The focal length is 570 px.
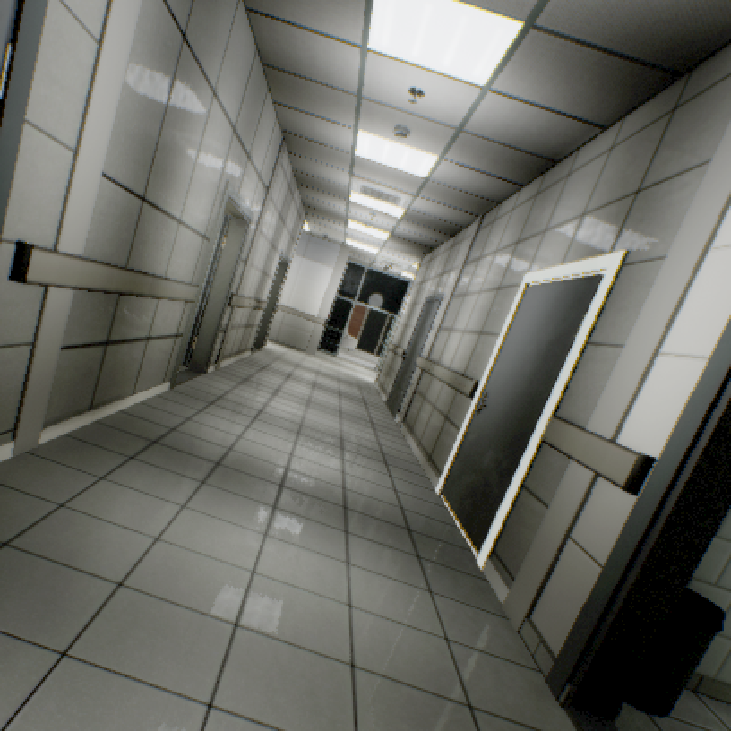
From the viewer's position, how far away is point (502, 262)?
6.80m

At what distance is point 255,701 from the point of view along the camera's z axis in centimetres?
176

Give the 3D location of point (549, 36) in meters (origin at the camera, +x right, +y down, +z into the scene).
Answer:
(1.08, -1.97, 4.07)

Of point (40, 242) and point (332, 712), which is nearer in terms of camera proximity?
point (332, 712)

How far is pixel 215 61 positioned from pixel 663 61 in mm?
2969

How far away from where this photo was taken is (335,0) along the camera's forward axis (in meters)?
4.37

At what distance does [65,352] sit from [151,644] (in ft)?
6.84

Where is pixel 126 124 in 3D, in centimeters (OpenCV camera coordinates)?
(-137, -134, 331)

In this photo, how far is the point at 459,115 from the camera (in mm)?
5674

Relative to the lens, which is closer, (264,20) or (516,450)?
(516,450)

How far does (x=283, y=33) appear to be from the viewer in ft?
16.7

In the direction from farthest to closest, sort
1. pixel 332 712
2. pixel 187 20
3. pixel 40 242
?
pixel 187 20, pixel 40 242, pixel 332 712

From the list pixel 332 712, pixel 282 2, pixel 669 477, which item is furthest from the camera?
pixel 282 2

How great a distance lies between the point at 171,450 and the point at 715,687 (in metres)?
3.61

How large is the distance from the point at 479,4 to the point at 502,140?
2087 mm

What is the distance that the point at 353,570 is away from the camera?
10.2 ft

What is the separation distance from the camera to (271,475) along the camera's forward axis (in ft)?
14.1

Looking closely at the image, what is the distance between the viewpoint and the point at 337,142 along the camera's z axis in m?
7.60

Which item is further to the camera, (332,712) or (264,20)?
(264,20)

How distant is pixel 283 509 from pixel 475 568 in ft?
4.53

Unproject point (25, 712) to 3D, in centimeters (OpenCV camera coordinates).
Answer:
(-93, 95, 135)

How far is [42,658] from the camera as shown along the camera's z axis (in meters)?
1.56

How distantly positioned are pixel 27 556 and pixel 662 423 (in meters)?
2.78
